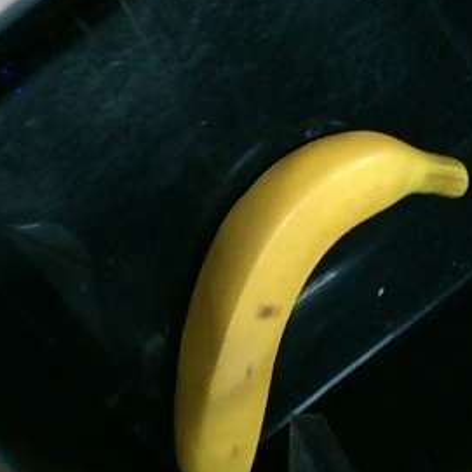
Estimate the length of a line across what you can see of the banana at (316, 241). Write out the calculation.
Actual size ≈ 15.8 cm
Endpoints: (174, 429), (394, 139)
Apparent size = sqrt((394 - 174)^2 + (429 - 139)^2) = 364 px
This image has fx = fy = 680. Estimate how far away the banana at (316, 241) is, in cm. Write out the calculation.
Depth = focal length * actual size / apparent size = 680 * 15.8 / 364 = 29.5 cm
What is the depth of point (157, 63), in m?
0.29
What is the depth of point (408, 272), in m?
0.33
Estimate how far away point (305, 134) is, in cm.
30.5
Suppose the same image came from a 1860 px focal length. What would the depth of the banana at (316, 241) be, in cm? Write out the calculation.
Depth = focal length * actual size / apparent size = 1860 * 15.8 / 364 = 80.7 cm
